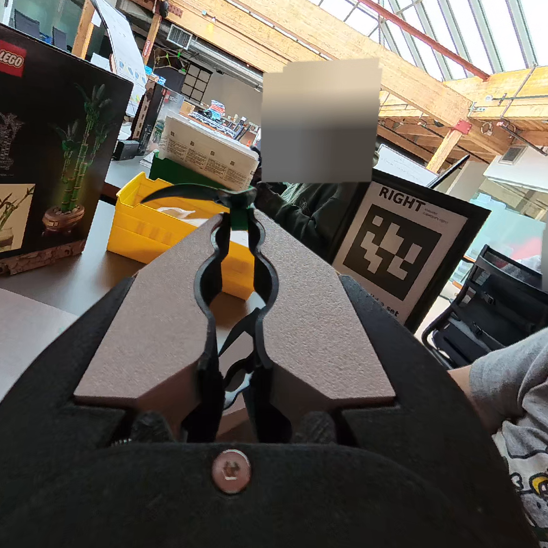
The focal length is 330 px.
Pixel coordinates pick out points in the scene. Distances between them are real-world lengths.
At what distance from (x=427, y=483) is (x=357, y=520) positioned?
0.015 metres

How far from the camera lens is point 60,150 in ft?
1.128

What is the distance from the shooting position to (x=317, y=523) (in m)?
0.049

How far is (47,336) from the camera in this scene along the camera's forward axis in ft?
1.078

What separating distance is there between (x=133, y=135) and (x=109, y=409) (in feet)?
3.998

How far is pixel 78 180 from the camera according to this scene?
393 mm

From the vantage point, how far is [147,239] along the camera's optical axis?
52.1cm

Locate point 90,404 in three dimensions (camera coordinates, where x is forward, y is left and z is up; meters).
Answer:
(0.063, 0.036, -0.025)

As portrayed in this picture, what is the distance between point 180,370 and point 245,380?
0.347 m

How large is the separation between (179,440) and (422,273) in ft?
1.771

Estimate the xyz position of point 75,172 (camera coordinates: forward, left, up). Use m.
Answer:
(0.381, 0.253, 0.130)

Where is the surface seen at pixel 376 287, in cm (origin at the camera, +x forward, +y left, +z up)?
(73.2, -21.3, -2.2)

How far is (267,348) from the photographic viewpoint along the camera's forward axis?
76 mm

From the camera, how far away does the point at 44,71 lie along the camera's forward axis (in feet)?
0.915

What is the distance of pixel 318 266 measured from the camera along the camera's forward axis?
3.98 inches

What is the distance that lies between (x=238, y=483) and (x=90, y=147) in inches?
17.54

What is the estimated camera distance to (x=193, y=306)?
3.34 inches
